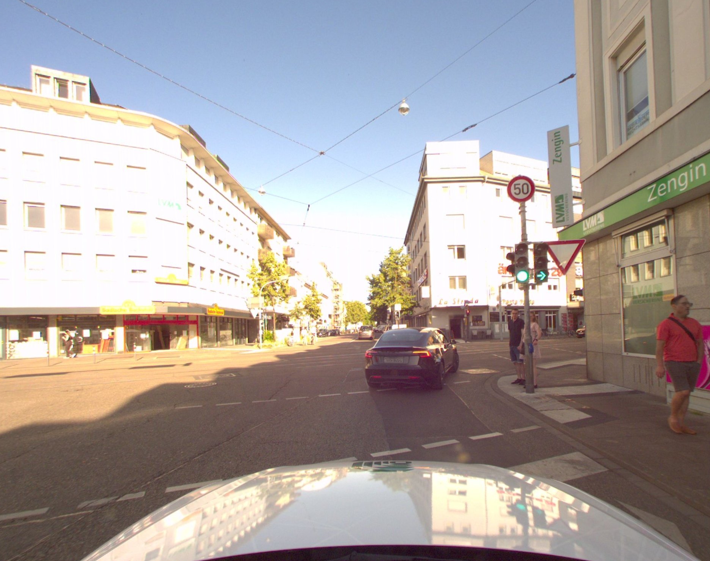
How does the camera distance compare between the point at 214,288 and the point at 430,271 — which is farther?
the point at 430,271

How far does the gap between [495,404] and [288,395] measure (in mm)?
4317

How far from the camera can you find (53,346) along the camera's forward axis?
24.0 metres

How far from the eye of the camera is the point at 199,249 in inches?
1247

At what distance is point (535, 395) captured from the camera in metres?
6.81

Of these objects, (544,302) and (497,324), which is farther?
(544,302)

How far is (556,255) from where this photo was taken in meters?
7.59

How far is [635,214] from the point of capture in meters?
6.61

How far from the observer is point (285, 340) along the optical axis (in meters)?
37.4

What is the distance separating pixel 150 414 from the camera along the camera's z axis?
644cm

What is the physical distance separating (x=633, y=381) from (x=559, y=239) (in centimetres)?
320

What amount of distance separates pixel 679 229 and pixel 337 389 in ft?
23.8

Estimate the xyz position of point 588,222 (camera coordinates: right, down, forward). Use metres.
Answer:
(5.03, -1.22, 7.80)

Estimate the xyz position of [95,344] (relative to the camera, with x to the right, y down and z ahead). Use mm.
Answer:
(-16944, 4276, 24826)

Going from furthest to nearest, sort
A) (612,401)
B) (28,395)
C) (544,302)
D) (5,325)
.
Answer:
(544,302) → (5,325) → (28,395) → (612,401)

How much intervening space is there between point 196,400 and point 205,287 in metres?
25.7

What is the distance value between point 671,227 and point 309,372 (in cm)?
948

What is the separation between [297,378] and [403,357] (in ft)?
12.5

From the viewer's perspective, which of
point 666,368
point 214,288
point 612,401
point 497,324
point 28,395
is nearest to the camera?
point 666,368

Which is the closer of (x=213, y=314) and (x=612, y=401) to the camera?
(x=612, y=401)

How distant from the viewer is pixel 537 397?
658cm

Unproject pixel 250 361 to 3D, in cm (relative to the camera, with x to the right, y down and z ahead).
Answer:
(-472, 369, 1669)

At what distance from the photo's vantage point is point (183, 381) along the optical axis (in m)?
10.5
